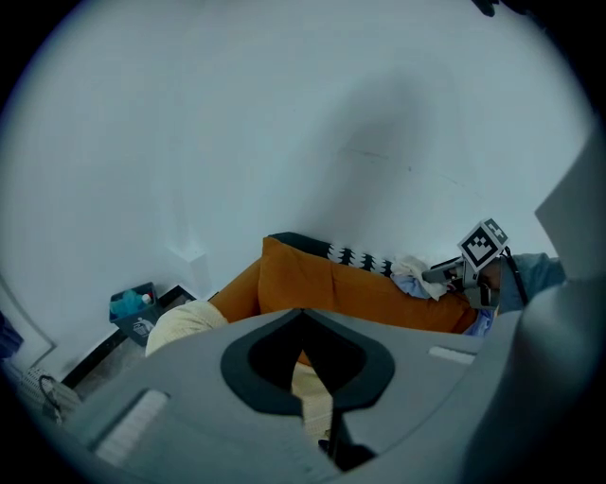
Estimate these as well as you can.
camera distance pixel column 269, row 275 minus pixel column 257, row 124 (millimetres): -78
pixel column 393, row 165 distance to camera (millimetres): 316
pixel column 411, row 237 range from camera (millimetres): 367
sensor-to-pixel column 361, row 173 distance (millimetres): 351
